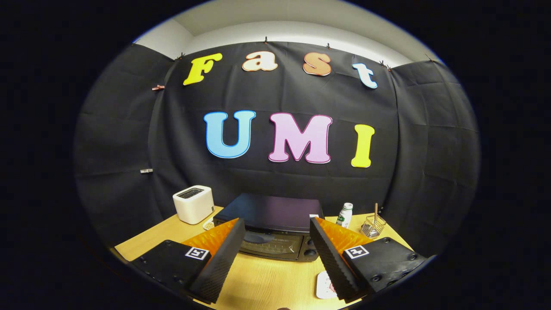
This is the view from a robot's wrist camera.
which farther the small white bottle near <345, 215> vs the oven near <270, 228> ... The small white bottle.
